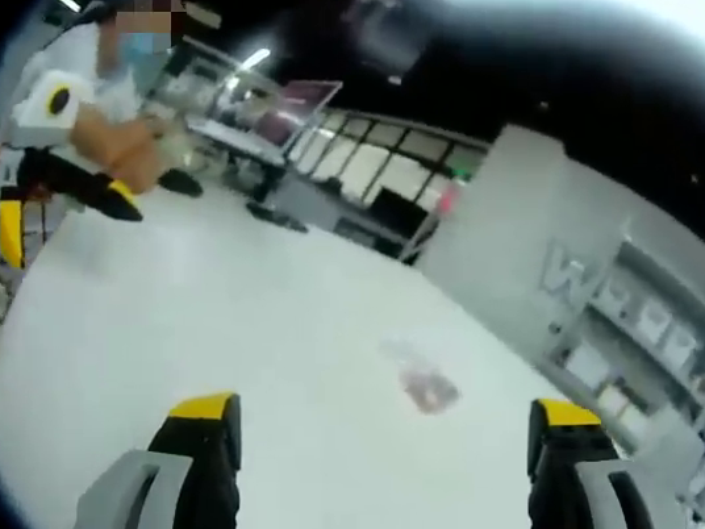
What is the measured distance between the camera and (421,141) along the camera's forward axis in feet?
13.879

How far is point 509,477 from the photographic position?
8.65 inches

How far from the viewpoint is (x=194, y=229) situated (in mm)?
362

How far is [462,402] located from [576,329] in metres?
2.366

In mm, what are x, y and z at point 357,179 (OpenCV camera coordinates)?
(70, -1556, 4973)

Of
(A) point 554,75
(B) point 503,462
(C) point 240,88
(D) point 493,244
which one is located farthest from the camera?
(C) point 240,88

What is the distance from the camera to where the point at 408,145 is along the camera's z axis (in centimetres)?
439.8

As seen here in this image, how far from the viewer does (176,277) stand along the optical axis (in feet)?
0.824

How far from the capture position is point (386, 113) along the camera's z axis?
473.7 centimetres

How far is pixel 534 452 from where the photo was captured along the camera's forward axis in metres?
0.068

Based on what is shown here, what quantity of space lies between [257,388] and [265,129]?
750 millimetres

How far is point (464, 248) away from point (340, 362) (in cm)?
267.9

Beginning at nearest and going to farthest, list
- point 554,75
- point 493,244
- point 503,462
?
point 503,462, point 554,75, point 493,244

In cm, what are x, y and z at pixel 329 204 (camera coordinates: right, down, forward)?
(-20.2, -51.7, 238.3)

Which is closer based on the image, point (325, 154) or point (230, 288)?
point (230, 288)

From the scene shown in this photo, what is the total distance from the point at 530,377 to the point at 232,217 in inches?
36.87

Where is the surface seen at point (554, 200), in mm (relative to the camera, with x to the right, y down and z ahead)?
(1976, -655, 2190)

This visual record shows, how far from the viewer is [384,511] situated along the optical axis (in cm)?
13.8

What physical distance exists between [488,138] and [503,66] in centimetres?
146.3

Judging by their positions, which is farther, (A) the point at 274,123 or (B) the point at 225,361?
(A) the point at 274,123

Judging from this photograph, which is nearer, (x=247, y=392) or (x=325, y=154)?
(x=247, y=392)

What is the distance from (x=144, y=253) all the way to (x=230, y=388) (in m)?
0.182

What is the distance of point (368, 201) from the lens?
15.366 feet
